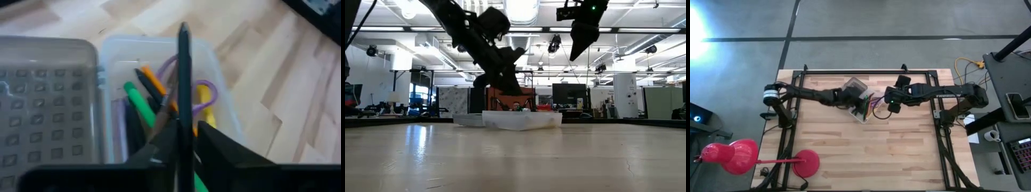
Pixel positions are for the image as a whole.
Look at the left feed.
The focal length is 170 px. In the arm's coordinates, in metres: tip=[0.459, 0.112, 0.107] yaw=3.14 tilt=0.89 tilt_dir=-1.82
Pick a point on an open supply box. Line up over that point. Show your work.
Open supply box: pixel (223, 106)
Spot straight below the gripper: (157, 154)
Error right in the picture ≈ 0.086 m
Error up in the picture ≈ 0.064 m
Picture right, in the arm's axes = (cos(yaw), sin(yaw)) = (cos(3.14), sin(3.14)) = (-1.000, 0.002)
Picture up, in the arm's axes = (-sin(yaw), cos(yaw)) = (-0.002, -1.000)
Move = error right × picture right + error up × picture up = 0.086 × (-1.000, 0.002) + 0.064 × (-0.002, -1.000) = (-0.086, -0.064) m
Target = tip + move = (0.459, 0.112) + (-0.086, -0.064) = (0.373, 0.048) m
Length of the move = √((-0.086)² + (-0.064)²) = 0.107 m
Lined up already (within 0.02 m)? 0.107 ≥ 0.02, so no
